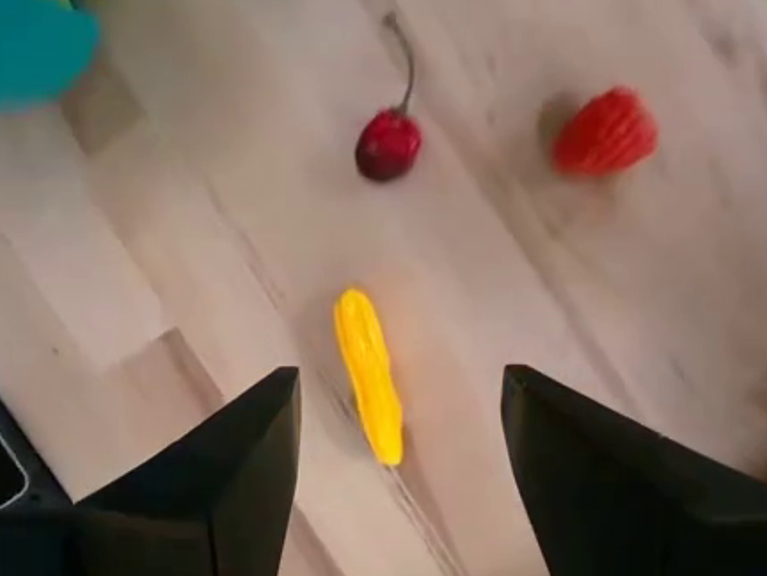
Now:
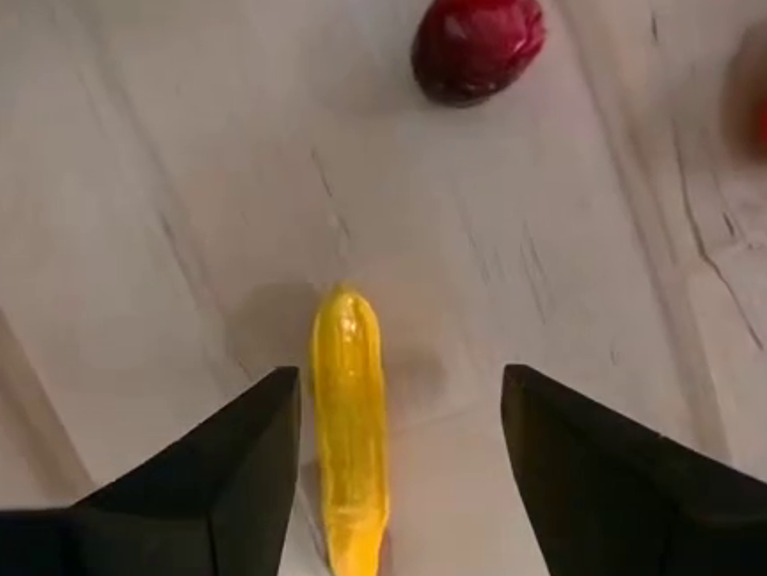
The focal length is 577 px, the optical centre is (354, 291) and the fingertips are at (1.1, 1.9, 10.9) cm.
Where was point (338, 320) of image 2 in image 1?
[346, 312]
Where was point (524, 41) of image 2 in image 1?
[413, 145]
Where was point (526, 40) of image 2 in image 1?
[414, 143]
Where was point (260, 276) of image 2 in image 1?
[306, 292]
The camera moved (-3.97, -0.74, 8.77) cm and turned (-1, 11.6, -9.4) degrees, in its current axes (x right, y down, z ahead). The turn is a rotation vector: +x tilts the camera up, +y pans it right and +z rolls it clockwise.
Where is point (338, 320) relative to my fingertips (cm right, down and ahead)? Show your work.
Match in image 1: (346, 312)
Lens distortion: small
Corrected for the turn = (346, 312) rotated by (1, -11.6, 9.4) degrees = (225, 291)
Shift in x = 225 - 338 = -113 px
Pixels from centre = 225 - 354 = -129 px
Depth = (focal length × move right - pixels from centre × move ahead) / shift = (577 × (-3.97) - (-129) × 8.77) / (-113) = (-2290.69 - (-1131.33)) / (-113) = -1159.36 / (-113) = 10.3 cm
Right of the camera = (x - centre x) × depth / focal length = (338 - 354) × 10.3 / 577 = -0.3 cm
Down from the camera = (y - centre y) × depth / focal length = (320 - 291) × 10.3 / 577 = 0.5 cm
Offset = (right, down, depth) - fingertips = (-0.3, 0.5, 10.3) - (1.1, 1.9, 10.9) = (-1.4, -1.4, -0.6) cm
Between the fingers? maybe
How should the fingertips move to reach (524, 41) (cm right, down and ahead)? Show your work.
Match in image 1: (413, 145)
Lens distortion: small
Corrected for the turn = (413, 145) rotated by (1, -11.6, 9.4) degrees = (320, 137)
Shift in x = 320 - 524 = -204 px
Pixels from centre = 320 - 354 = -34 px
Depth = (focal length × move right - pixels from centre × move ahead) / shift = (577 × (-3.97) - (-34) × 8.77) / (-204) = (-2290.69 - (-298.18)) / (-204) = -1992.51 / (-204) = 9.8 cm
Right of the camera = (x - centre x) × depth / focal length = (524 - 354) × 9.8 / 577 = 2.9 cm
Down from the camera = (y - centre y) × depth / focal length = (41 - 291) × 9.8 / 577 = -4.2 cm
Offset = (right, down, depth) - fingertips = (2.9, -4.2, 9.8) - (1.1, 1.9, 10.9) = (1.8, -6.1, -1.1) cm
Between the fingers? no
